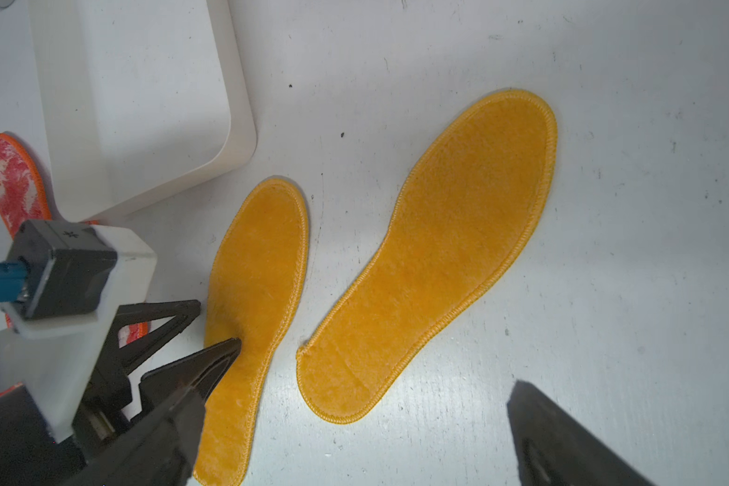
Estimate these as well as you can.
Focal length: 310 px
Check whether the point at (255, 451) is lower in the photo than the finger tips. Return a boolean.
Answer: True.
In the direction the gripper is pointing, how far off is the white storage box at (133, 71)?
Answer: The gripper's remaining advance to be level with the white storage box at (133, 71) is 25.6 cm.
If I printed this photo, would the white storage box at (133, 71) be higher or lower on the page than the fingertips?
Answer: In the photo, the white storage box at (133, 71) appears higher than the fingertips.
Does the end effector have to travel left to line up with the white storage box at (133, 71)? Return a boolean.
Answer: true
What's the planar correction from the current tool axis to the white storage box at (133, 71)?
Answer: The alignment correction needed for the white storage box at (133, 71) in the end effector's frame is 18.7 cm left and 7.2 cm up.
